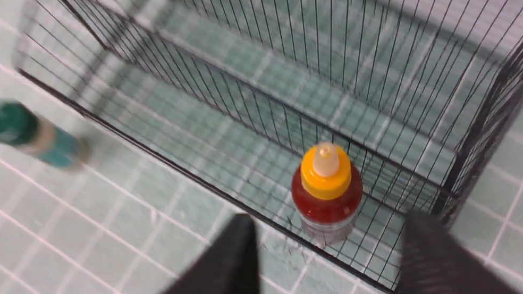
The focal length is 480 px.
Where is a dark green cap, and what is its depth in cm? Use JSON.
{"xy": [13, 120], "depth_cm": 40.8}
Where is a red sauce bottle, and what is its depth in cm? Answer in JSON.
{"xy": [327, 181], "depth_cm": 30.8}
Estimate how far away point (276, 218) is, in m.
0.461
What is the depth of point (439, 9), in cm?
49.3
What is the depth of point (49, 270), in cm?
46.2
